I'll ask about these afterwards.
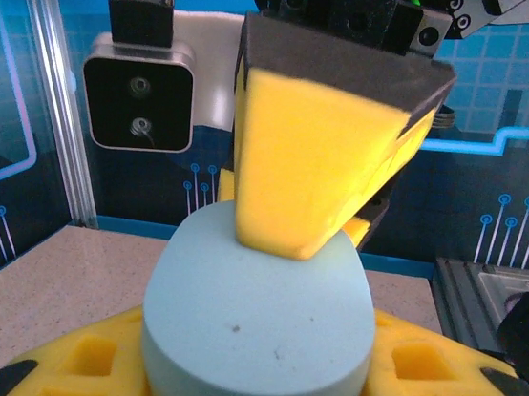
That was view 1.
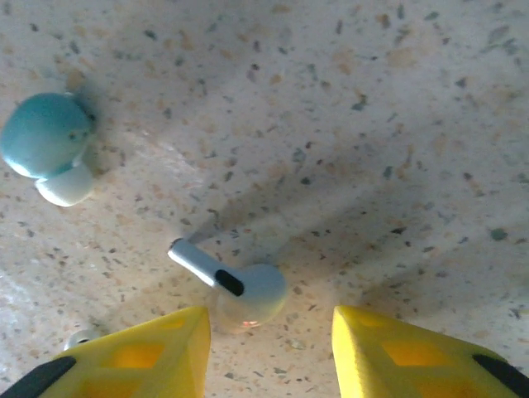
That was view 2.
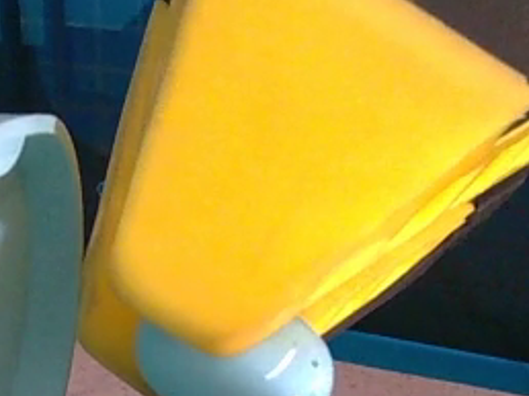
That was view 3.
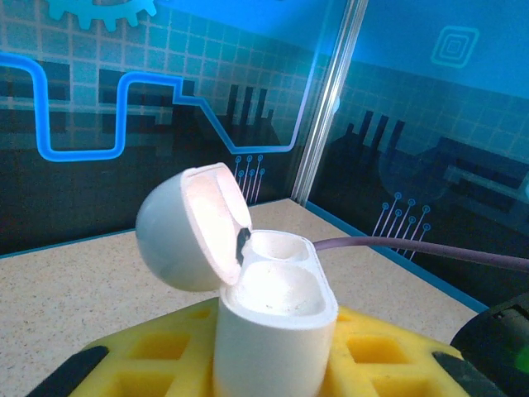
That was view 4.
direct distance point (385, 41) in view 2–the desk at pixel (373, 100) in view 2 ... 12 millimetres.
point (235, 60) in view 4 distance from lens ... 656 millimetres.
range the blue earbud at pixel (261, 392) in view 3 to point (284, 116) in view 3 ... 25 millimetres.
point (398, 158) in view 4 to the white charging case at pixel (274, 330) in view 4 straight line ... 808 millimetres.
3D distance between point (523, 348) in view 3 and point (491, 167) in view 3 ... 633 millimetres.
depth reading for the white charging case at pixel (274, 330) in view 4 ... 52 millimetres.
